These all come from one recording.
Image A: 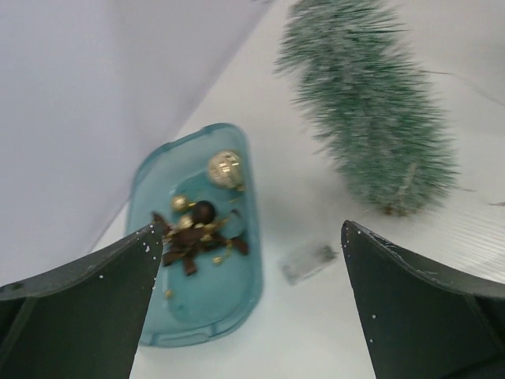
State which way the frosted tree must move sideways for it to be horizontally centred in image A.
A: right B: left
B
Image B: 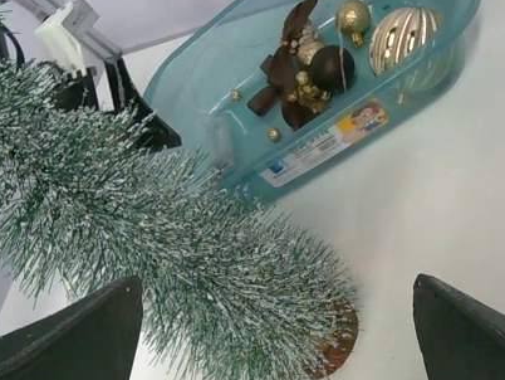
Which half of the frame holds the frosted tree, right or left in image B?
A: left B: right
A
